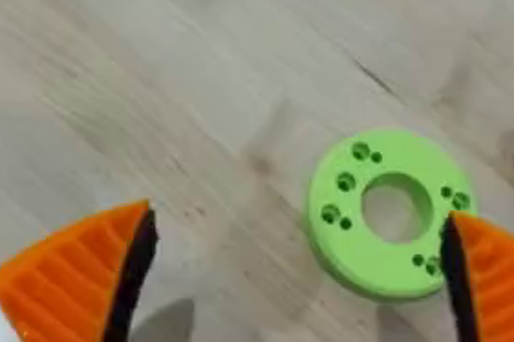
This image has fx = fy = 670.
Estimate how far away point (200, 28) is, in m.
0.38
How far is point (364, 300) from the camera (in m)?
0.34
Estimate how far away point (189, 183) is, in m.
0.35
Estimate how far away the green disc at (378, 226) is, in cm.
35.7
